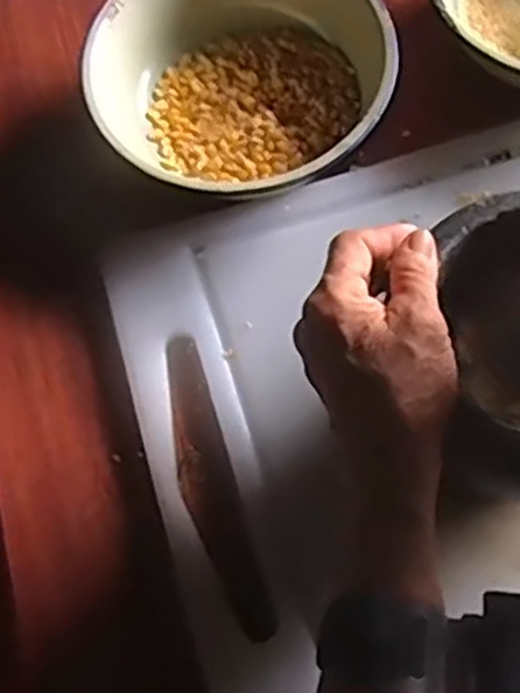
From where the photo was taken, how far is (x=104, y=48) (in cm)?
52.3

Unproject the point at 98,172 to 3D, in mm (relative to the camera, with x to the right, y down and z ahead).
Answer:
(-102, -110, 540)

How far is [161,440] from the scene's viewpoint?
0.479m

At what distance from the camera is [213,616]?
1.418 feet

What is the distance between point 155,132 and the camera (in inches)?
22.20

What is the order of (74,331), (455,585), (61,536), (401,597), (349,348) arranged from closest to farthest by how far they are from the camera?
(401,597), (349,348), (455,585), (61,536), (74,331)

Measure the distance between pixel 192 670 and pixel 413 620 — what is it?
0.528 ft

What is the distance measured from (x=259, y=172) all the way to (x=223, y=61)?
0.101 m

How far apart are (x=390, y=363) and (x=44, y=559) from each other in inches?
9.26

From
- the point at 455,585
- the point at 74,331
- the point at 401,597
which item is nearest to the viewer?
the point at 401,597

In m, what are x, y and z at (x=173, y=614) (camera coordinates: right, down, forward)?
(-0.046, 0.142, 0.436)

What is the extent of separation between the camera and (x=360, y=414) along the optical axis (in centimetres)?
34.1

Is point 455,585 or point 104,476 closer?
point 455,585

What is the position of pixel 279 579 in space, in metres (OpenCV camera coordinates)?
(0.011, 0.125, 0.440)

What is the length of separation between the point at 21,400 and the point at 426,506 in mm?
273

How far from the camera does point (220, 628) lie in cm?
42.9

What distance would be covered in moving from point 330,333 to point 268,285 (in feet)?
0.520

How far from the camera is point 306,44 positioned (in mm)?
572

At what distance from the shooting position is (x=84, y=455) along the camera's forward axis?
484mm

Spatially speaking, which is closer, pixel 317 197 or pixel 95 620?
pixel 95 620

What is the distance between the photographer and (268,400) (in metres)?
0.479

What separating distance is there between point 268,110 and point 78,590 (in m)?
0.324

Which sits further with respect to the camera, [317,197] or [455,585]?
[317,197]
